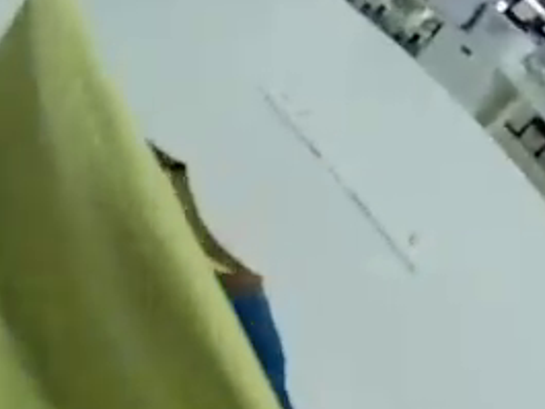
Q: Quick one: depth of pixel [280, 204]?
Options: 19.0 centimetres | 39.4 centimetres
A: 39.4 centimetres
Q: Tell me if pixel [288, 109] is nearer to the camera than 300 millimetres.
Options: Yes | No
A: No
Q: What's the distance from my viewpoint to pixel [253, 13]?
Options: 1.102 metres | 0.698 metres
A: 0.698 metres
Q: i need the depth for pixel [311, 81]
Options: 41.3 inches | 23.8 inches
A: 23.8 inches
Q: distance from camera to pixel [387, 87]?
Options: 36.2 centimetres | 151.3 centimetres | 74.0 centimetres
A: 74.0 centimetres
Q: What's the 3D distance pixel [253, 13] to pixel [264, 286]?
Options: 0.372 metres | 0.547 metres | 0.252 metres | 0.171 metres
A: 0.547 metres
